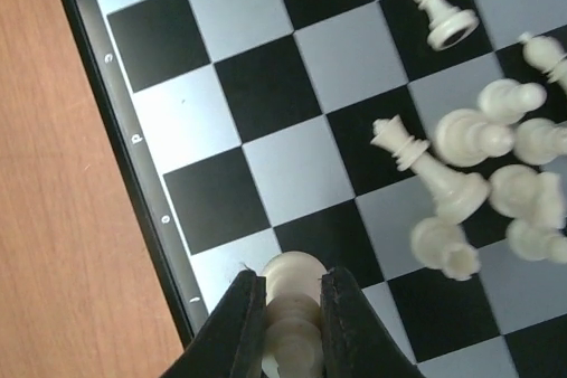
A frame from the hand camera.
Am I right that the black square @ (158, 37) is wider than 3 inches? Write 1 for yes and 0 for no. 0
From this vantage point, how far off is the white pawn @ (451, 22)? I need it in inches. Around 5.5 inches.
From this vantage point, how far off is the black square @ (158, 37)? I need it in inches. Around 6.3 inches.
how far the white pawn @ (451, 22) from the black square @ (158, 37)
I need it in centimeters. Around 10.2 centimeters.
